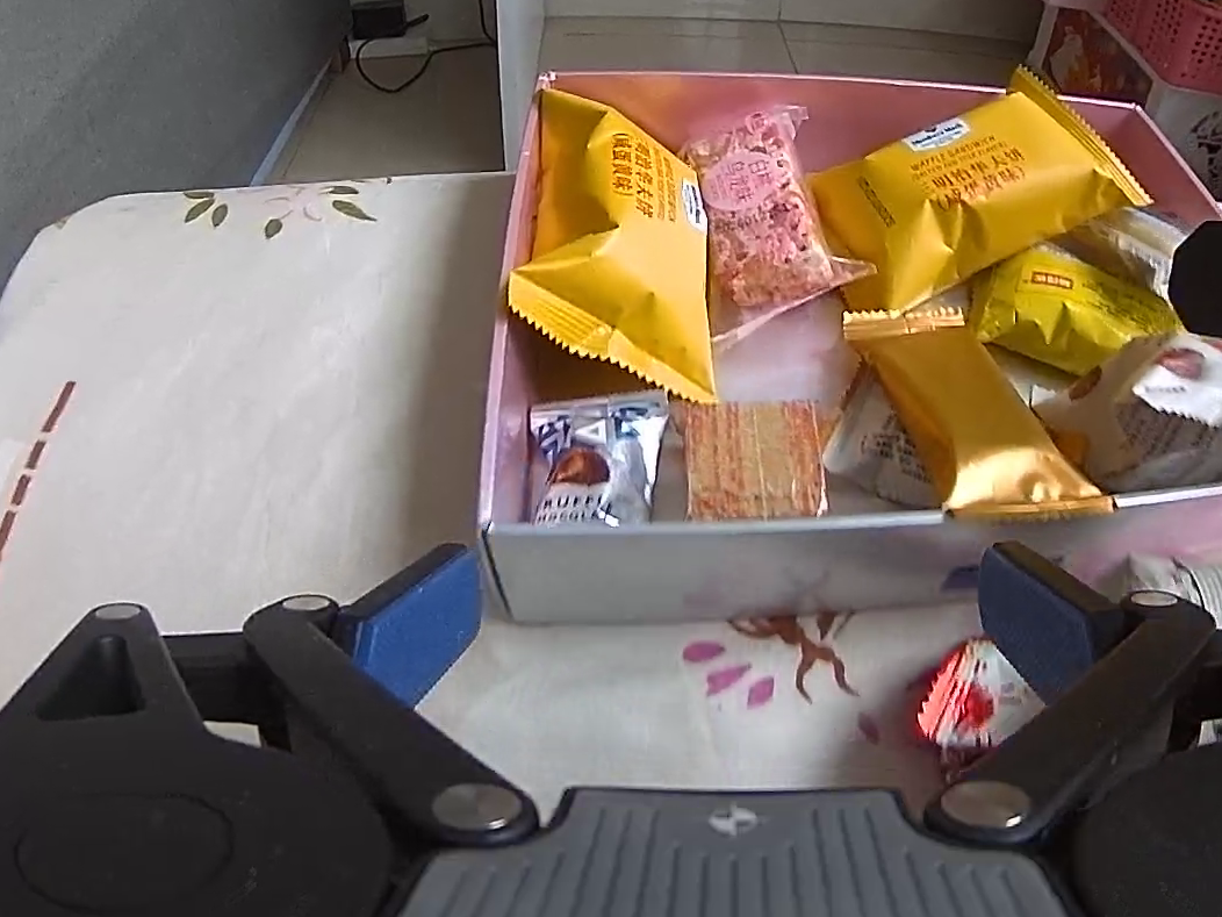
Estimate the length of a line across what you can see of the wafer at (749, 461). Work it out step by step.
Physical size ≈ 3.6 cm
Edges: (683, 461), (821, 461)
Size in the image = 821 − 683 = 138 px
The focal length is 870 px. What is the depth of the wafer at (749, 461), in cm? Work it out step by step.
Depth = focal length × physical size / size in the image = 870 × 3.6 / 138 = 22.7 cm
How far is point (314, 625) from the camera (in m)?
0.09
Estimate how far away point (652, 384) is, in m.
0.24
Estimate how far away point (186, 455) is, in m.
0.23
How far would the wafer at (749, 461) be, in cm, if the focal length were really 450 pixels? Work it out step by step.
Depth = focal length × physical size / size in the image = 450 × 3.6 / 138 = 11.7 cm
